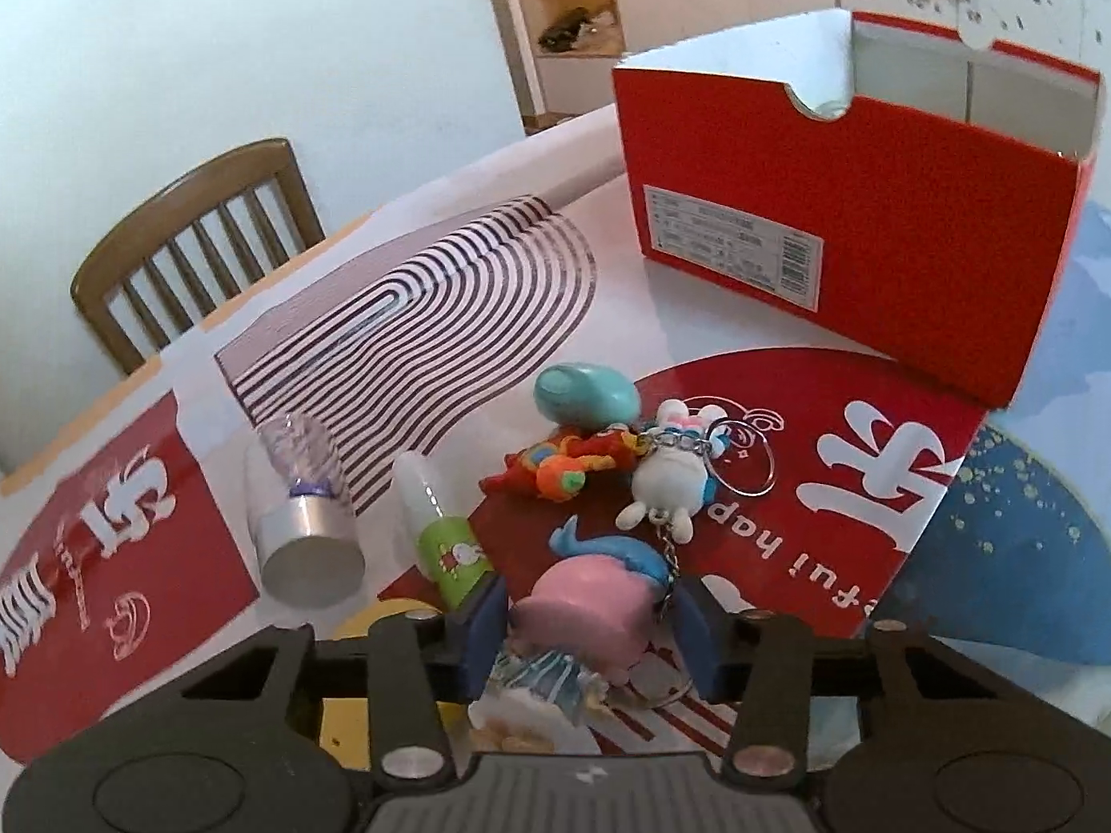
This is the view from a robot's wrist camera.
If the red shoebox stays put and the teal toy is nudged so they touch, which way is the teal toy nudged, right or left, as the camera sees it? -> right
Suppose the gripper picks items starting from the bottom of the frame and working up. Which of the red shoebox or the teal toy does it pick first? -> the teal toy
If a scanner swept across the photo starting from its right edge, which would it reach first, the red shoebox or the teal toy? -> the red shoebox
